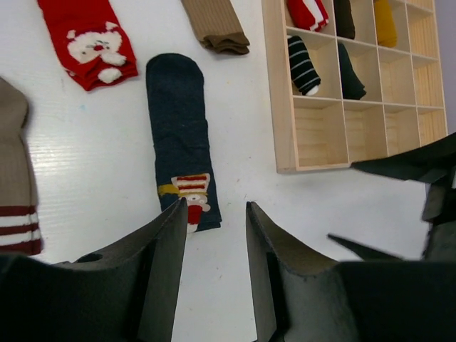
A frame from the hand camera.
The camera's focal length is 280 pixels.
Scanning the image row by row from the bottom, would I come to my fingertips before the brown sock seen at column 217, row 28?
yes
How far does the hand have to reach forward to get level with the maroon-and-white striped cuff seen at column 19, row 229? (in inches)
2.2 in
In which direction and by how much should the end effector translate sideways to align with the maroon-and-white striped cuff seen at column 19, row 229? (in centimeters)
left 21.6 cm
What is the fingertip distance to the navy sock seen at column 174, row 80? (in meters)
0.276 m
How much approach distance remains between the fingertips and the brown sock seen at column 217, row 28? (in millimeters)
344 mm
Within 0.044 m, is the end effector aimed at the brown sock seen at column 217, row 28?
no
